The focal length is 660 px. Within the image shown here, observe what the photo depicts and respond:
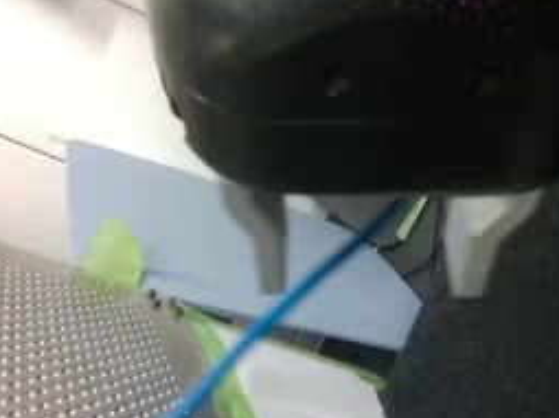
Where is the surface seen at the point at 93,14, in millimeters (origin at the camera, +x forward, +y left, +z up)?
(1196, 320, 336)

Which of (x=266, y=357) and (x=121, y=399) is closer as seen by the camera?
(x=121, y=399)

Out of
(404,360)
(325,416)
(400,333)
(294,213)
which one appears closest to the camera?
(325,416)

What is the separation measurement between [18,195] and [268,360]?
2.011 ft

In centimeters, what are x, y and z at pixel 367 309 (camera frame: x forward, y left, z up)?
(108.2, -14.4, -16.6)

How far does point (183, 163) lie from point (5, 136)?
0.315 meters

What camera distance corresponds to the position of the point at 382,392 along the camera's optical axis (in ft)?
2.960

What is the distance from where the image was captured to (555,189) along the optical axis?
0.783 m

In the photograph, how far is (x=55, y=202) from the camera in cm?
121.3

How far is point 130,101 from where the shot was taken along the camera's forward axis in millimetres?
1255

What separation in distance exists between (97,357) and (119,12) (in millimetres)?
791

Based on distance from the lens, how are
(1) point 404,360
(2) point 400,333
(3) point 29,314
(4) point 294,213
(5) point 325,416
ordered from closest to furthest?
(3) point 29,314
(5) point 325,416
(1) point 404,360
(2) point 400,333
(4) point 294,213

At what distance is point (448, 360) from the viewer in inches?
32.62

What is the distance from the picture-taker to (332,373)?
34.93 inches

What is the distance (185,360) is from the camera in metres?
0.680

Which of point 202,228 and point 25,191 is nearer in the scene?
point 202,228

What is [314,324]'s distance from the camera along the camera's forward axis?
948mm

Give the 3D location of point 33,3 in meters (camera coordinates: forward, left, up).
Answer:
(1.152, 0.404, 0.339)

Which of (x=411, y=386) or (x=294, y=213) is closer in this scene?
(x=411, y=386)

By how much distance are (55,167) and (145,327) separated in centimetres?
58.8

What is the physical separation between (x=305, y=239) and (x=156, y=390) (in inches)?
27.91

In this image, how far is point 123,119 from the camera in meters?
1.254

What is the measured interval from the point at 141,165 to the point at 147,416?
0.773 metres
